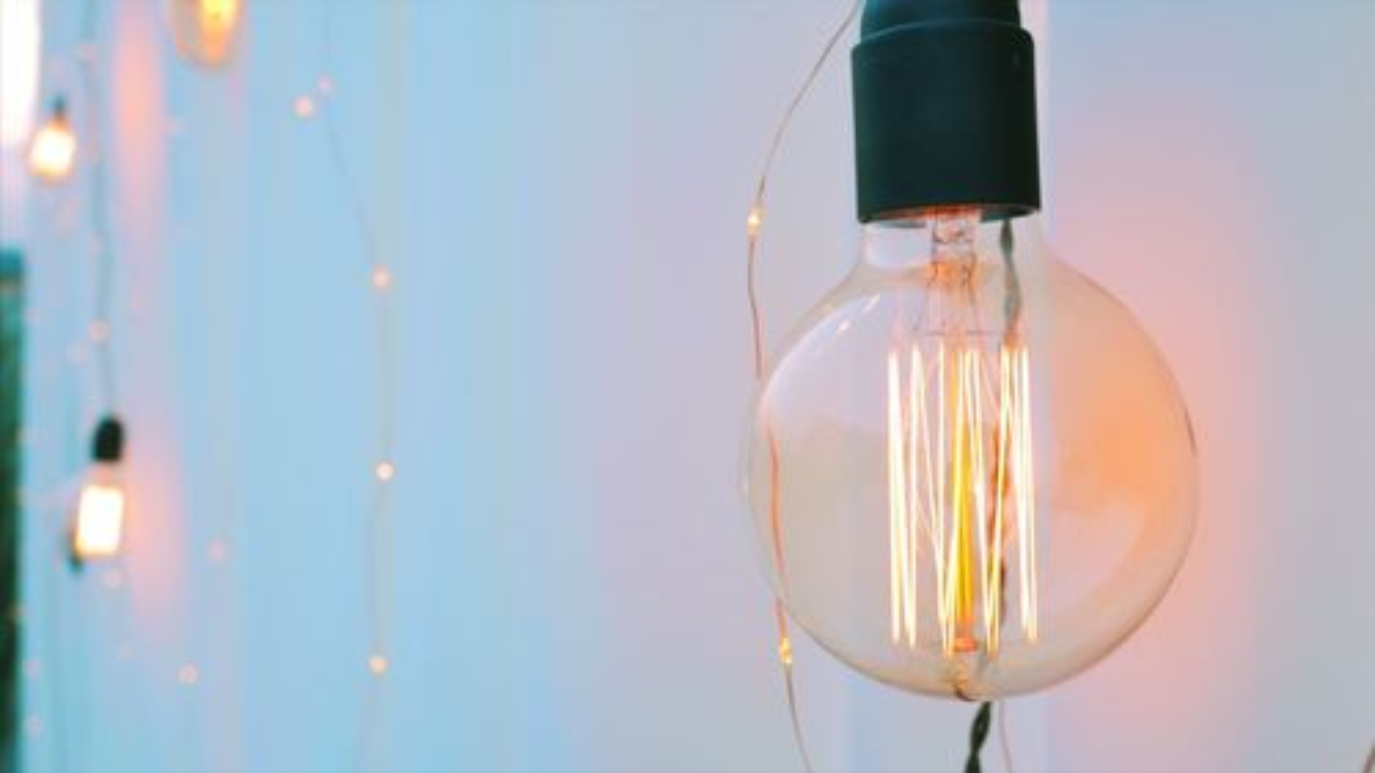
| the clear glass bulb at (969,463) width across | 91 mm. |
| longest extent of the bulb glass neck | 39 mm. |
| camera range to the clear glass bulb at (969,463) | 317 mm. |
